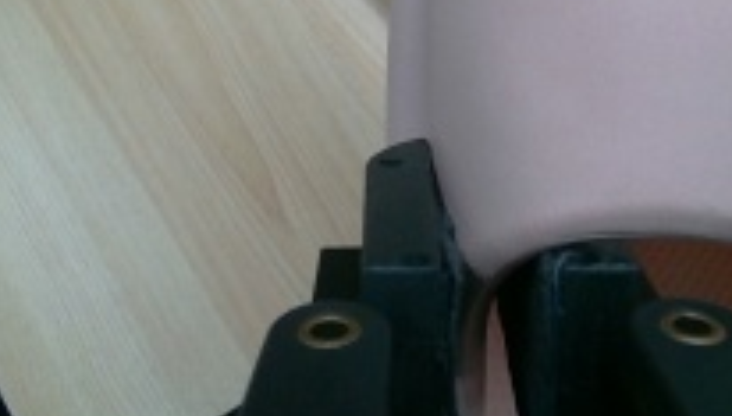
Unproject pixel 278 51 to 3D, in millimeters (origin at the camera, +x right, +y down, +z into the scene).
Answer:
(-36, -66, 321)

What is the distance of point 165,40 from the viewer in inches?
12.83

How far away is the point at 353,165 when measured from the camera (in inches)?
12.12

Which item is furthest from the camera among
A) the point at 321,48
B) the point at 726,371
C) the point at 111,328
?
the point at 321,48

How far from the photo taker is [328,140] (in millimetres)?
311

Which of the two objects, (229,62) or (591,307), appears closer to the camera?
(591,307)

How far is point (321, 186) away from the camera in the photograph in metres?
0.307

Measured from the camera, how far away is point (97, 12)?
1.087 ft

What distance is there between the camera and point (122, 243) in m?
0.307

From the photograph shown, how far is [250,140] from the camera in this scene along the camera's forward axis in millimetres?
313

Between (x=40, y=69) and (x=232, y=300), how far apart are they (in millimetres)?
130

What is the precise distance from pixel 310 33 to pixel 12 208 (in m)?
0.138

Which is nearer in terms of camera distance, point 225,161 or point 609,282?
point 609,282

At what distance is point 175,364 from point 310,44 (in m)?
0.137

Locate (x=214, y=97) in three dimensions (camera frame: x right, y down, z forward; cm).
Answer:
(-6.2, -4.6, 31.8)

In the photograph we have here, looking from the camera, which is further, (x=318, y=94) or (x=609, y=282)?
(x=318, y=94)

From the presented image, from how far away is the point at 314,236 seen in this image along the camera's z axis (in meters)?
0.302

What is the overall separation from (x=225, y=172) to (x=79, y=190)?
2.30 inches

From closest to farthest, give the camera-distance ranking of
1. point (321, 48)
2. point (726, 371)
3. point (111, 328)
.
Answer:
point (726, 371)
point (111, 328)
point (321, 48)

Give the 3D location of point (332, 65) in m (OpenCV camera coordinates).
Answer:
(-0.014, -0.059, 0.319)

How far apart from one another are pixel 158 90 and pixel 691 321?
282 mm

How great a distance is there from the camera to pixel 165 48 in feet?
1.067
